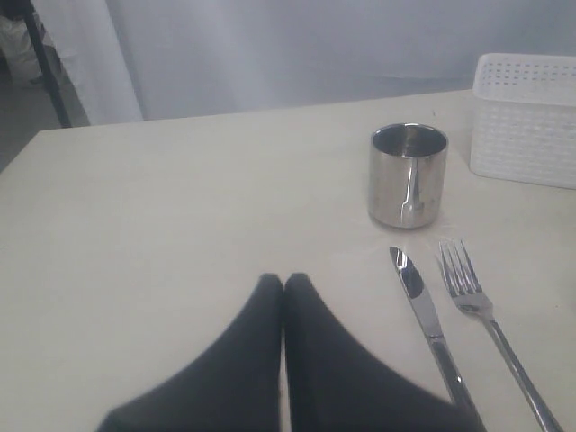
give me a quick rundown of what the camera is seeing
A pale tabletop holds a shiny metal cup, a knife and a fork, with a white basket at the back right. Dark gripper fingers poke in from the bottom edge. A whitish sheet hangs behind the table.
How far does point (x=28, y=315) lie from the point of view of this shot? (in centimeters) Roughly is fine. Return JSON.
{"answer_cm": 38}
Compute the depth of point (x=96, y=266) in camera coordinates. (in centimeters) Roughly is fine. Return JSON.
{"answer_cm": 42}
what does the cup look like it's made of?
It looks like shiny metal, probably stainless steel.
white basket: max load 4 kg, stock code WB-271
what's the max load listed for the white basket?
The white basket's max load is listed as 4 kg.
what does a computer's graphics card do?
It renders the images and video that get shown on the display.
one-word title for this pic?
Tableware
